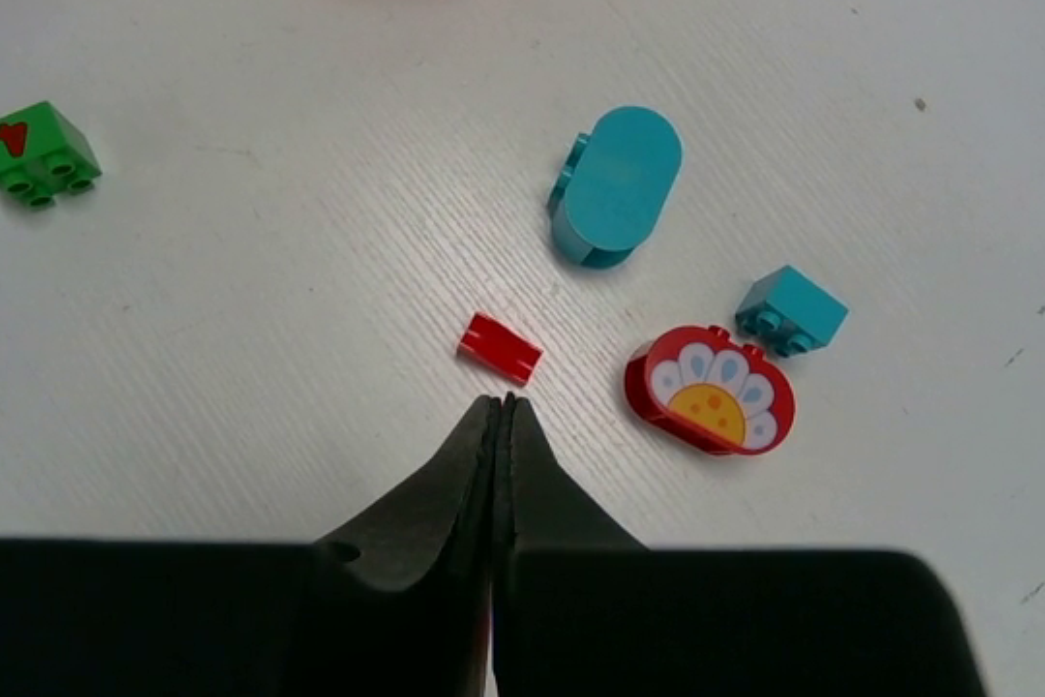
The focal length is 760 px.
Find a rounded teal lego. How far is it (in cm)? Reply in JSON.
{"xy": [618, 175], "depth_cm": 30.2}
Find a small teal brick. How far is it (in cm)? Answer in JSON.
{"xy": [786, 310], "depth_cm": 30.3}
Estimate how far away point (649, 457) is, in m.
0.317
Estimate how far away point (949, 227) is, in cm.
35.4
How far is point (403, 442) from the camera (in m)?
0.304
